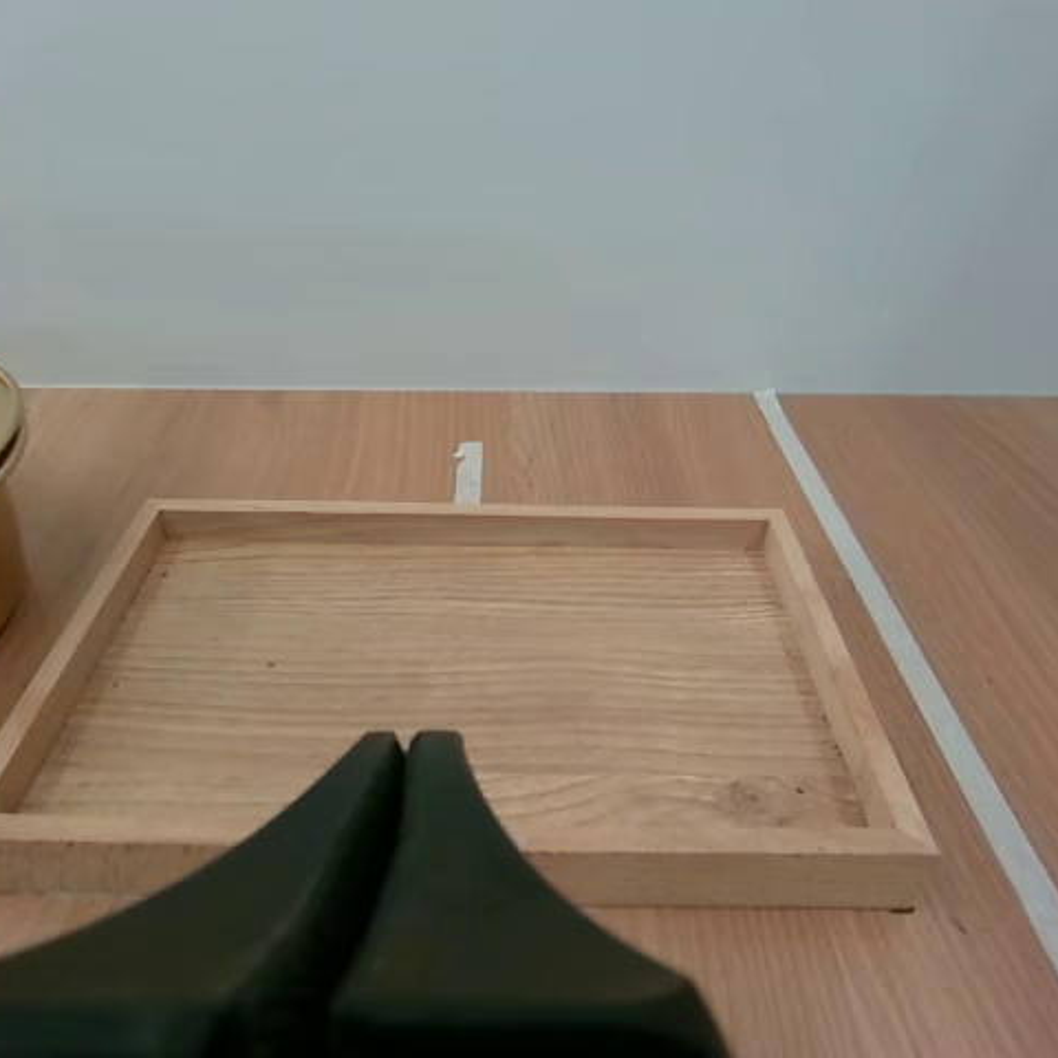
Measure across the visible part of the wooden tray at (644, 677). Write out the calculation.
Actual size ≈ 25.7 cm
Edges: (23, 696), (871, 711)
Size in the image = √((871 - 23)² + (711 - 696)²) = 848 px
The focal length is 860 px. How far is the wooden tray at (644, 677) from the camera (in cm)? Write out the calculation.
Depth = focal length · actual size / size in the image = 860 · 25.7 / 848 = 26.1 cm
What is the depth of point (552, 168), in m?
0.41
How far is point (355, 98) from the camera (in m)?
0.39
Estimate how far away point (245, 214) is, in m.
0.42
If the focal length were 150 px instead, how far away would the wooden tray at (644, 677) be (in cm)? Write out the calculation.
Depth = focal length · actual size / size in the image = 150 · 25.7 / 848 = 4.5 cm
